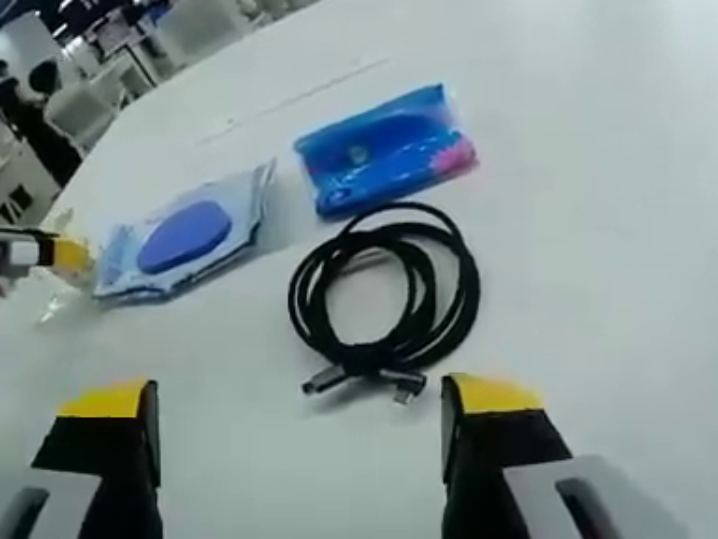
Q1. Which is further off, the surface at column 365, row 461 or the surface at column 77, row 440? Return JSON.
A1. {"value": "surface at column 365, row 461"}

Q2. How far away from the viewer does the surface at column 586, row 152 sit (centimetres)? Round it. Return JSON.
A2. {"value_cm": 24}

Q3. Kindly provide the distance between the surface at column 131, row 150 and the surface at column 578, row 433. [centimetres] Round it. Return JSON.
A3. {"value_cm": 79}

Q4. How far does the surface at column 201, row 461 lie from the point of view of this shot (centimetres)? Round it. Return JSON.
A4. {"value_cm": 21}

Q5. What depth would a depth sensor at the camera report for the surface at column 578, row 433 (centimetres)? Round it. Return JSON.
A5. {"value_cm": 15}

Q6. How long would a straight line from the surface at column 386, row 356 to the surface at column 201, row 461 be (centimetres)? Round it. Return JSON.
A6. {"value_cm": 13}

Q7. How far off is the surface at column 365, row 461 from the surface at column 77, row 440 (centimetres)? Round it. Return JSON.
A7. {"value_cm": 14}

